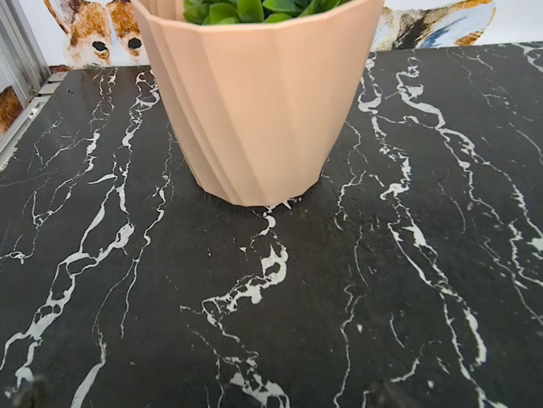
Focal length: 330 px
distance from camera to the spot at (174, 233) (millimetres): 216
the spot at (113, 64) distance from viewpoint (millimetres): 402
the spot at (430, 1) depth value (millimetres): 392
depth reading for the spot at (102, 310) (millimetres): 179
